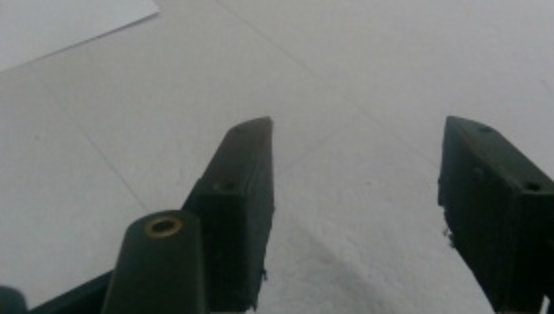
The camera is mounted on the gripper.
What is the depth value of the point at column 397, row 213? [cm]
15.2 centimetres.
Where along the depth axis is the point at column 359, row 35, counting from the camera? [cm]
21.4 centimetres.
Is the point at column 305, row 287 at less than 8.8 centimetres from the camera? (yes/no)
No.
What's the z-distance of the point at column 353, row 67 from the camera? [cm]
19.9 centimetres.
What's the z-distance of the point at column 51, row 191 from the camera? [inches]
6.0 inches.
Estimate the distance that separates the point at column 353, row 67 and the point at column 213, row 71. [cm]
6.4 centimetres.
